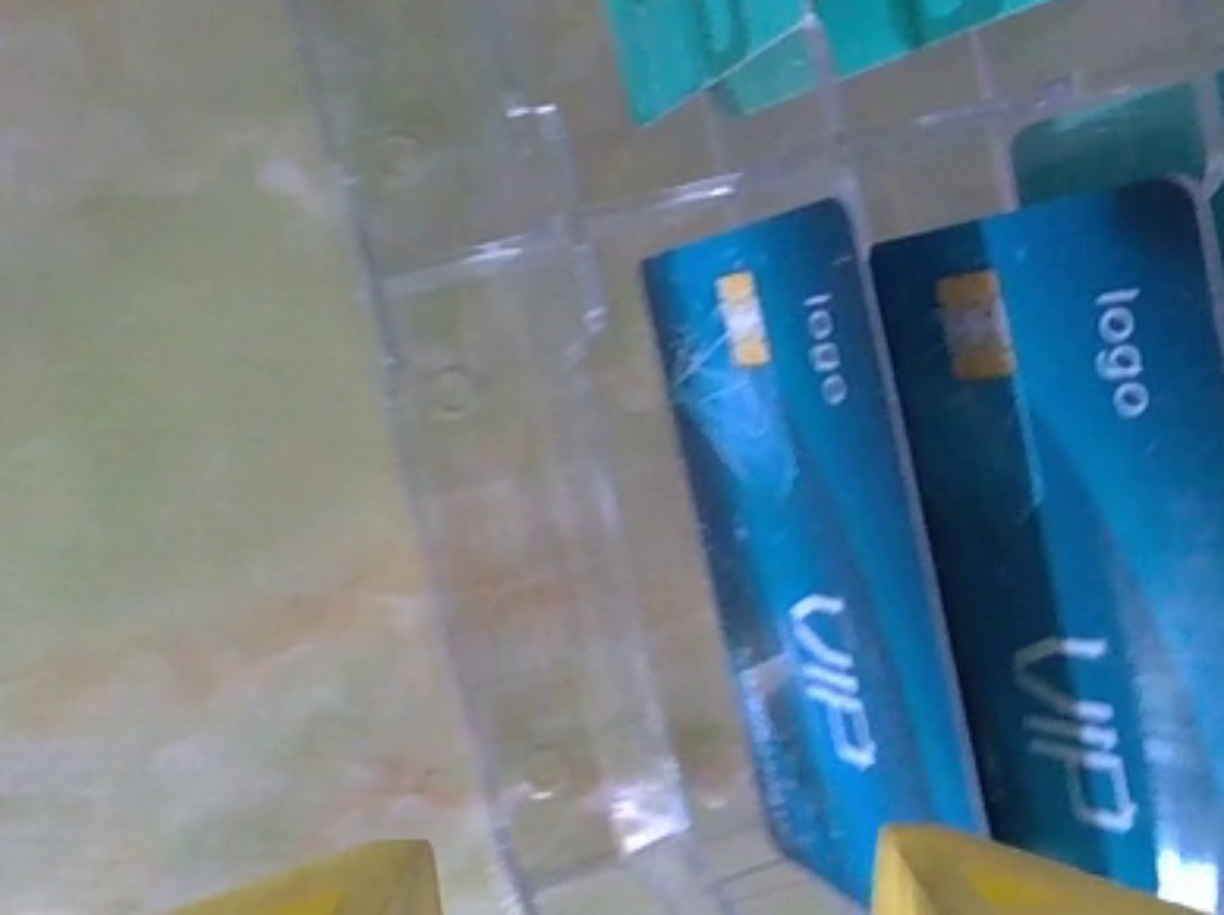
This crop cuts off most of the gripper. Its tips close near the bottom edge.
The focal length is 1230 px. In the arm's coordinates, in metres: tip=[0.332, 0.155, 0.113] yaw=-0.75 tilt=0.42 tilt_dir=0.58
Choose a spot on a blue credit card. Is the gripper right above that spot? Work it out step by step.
Blue credit card: pixel (1083, 460)
Going straight down, the gripper lands at: (587, 629)
Error right in the picture: about 0.045 m
Error up in the picture: about 0.030 m
Picture right, in the arm's axes = (cos(yaw), sin(yaw)) = (cos(-0.75), sin(-0.75)) = (0.732, -0.682)
Picture up, in the arm's axes = (-sin(yaw), cos(yaw)) = (0.682, 0.732)
Move = error right * picture right + error up * picture up = 0.045 * (0.732, -0.682) + 0.030 * (0.682, 0.732) = (0.053, -0.009) m
Target = tip + move = (0.332, 0.155) + (0.053, -0.009) = (0.385, 0.146) m
Distance to move = sqrt(0.053^2 + (-0.009)^2) = 0.054 m
Lined up (within 0.02 m)? 0.054 >= 0.02, so no
